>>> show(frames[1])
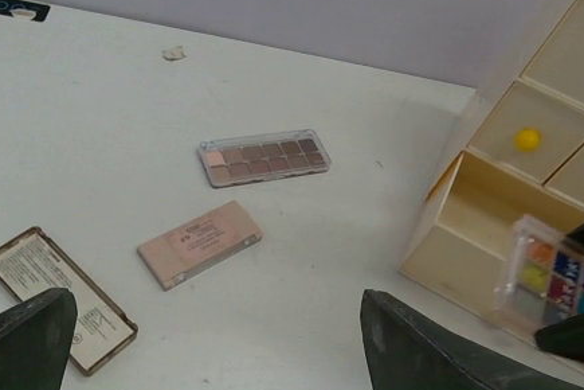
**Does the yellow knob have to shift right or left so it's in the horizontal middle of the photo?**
left

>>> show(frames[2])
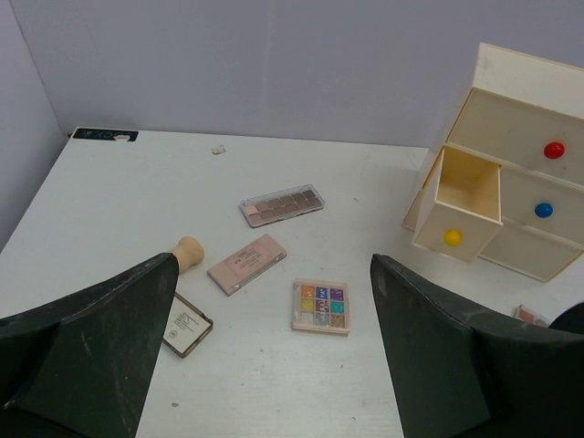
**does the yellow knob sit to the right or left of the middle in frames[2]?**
right

